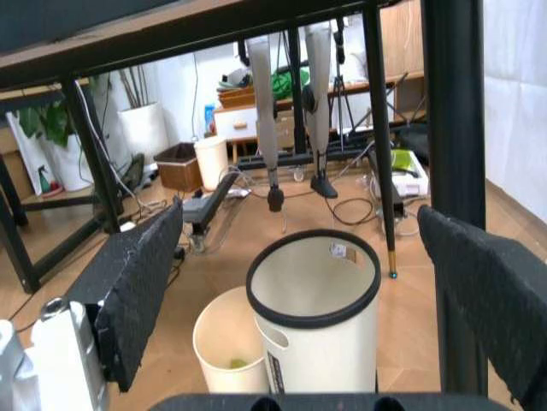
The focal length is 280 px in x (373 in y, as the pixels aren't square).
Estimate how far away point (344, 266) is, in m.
0.544
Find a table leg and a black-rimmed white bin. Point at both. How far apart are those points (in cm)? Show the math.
Table leg: pixel (377, 93), depth ≈ 83.9 cm
Black-rimmed white bin: pixel (314, 282), depth ≈ 58.7 cm
Offset across the image ≈ 44.1 cm
Depth offset = 83.9 - 58.7 = 25.2 cm
Distance = sqrt(offset across the image^2 + depth offset^2) = sqrt(44.1^2 + 25.2^2) = 50.8 cm
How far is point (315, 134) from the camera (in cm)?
122.4
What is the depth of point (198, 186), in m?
2.212
